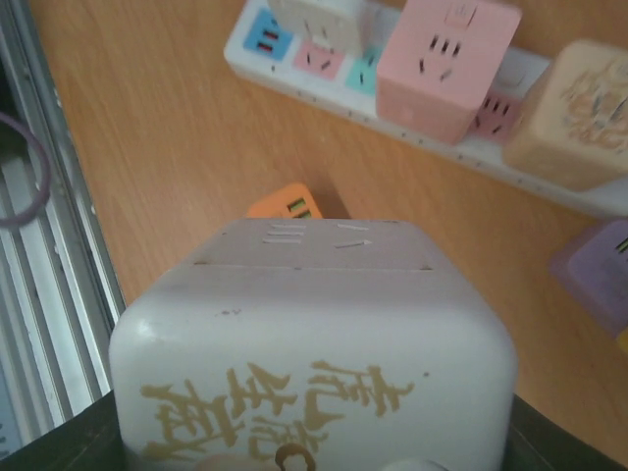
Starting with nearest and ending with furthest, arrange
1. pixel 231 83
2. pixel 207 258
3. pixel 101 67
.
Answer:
1. pixel 207 258
2. pixel 231 83
3. pixel 101 67

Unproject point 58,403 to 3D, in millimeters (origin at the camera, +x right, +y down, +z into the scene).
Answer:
(-207, 140, 313)

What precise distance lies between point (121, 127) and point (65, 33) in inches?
4.36

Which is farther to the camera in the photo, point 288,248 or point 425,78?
point 425,78

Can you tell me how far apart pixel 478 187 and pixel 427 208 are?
3.9cm

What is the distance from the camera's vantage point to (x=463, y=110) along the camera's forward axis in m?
0.20

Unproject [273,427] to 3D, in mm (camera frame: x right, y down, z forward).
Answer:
(-5, 28, 55)

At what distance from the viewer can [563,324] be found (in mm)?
258

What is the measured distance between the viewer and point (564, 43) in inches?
10.80

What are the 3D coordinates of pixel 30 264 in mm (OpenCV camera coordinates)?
(-242, 27, 329)

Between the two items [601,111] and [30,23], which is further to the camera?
[30,23]

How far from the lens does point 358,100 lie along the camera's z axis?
26.6 cm

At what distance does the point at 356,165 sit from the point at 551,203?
13.9 centimetres

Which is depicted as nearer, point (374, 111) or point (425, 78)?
point (425, 78)

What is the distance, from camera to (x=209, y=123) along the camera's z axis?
31.6 centimetres

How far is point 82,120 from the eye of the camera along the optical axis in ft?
1.10

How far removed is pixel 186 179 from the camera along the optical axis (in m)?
0.31

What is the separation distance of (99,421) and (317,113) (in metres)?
0.27

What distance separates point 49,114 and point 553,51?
0.42 meters

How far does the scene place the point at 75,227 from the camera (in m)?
0.33

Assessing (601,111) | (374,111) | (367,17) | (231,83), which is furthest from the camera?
(231,83)

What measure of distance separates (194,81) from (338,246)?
29.4cm

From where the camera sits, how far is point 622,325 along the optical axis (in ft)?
0.74
